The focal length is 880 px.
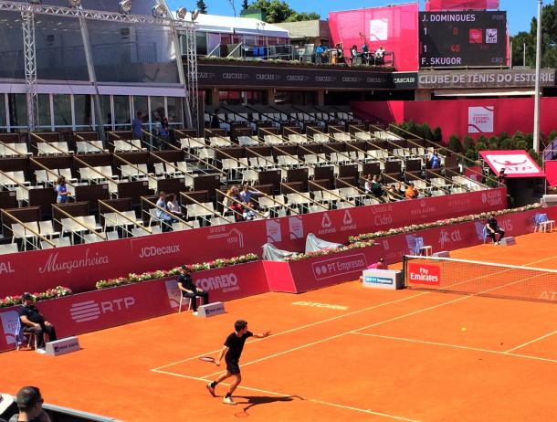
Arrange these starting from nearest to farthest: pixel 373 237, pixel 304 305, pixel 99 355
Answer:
pixel 99 355 < pixel 304 305 < pixel 373 237

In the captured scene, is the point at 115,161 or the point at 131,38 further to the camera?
the point at 131,38

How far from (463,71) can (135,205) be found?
2958 centimetres

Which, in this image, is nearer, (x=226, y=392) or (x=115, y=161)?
(x=226, y=392)

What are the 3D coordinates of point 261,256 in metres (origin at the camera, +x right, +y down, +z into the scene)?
(-0.59, 1.58, 30.80)

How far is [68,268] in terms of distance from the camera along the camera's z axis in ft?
80.9

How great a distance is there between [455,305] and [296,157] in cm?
1750

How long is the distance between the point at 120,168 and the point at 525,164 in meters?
23.9

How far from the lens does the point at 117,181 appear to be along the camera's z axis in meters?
32.5

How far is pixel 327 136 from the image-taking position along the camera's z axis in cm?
4703

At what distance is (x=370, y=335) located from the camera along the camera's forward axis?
22.4 metres

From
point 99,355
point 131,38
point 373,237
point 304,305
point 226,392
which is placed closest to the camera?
point 226,392

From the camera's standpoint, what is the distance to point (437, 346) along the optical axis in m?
21.0

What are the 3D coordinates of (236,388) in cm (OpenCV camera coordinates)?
(-83, 357, 1770)

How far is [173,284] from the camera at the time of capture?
85.1 feet

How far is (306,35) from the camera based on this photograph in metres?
63.4

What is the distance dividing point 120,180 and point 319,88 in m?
21.6

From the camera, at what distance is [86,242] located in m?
27.9

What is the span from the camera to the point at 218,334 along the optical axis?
896 inches

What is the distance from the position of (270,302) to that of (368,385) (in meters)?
9.92

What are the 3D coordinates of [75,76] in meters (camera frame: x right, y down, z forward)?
(-8.88, -5.89, 38.53)

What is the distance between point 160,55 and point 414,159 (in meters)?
14.3
